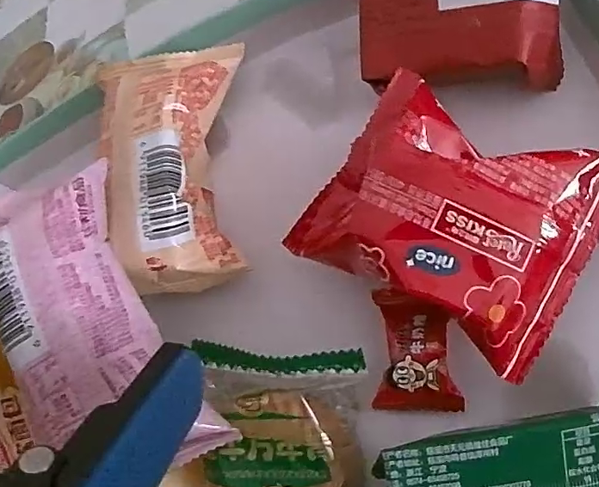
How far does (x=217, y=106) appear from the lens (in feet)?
0.629

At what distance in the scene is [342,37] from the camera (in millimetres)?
204

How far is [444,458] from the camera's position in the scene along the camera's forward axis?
132mm

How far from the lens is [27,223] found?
0.149m

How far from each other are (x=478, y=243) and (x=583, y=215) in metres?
0.033

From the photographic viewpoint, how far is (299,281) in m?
0.186

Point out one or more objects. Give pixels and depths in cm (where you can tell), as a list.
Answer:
- small red candy (413, 357): 15.2 cm
- big red bag (478, 224): 13.0 cm
- clear-wrapped cookie (280, 465)
- peach packet (172, 155): 17.1 cm
- pink packet (64, 275): 14.5 cm
- dark red packet (460, 26): 15.3 cm

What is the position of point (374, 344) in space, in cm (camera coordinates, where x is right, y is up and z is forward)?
(2.4, -3.4, 17.2)

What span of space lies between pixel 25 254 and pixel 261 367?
3.19 inches

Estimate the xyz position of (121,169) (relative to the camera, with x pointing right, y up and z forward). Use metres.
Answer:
(-0.062, 0.024, 0.174)

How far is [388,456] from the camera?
0.137m

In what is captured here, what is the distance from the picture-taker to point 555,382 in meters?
0.148

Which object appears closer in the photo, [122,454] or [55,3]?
[122,454]

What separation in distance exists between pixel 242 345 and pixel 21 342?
80 mm

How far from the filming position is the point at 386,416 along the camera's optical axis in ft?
0.541

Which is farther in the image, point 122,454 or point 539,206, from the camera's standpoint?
point 539,206

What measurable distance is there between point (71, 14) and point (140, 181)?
183mm

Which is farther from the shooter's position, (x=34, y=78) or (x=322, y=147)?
(x=34, y=78)
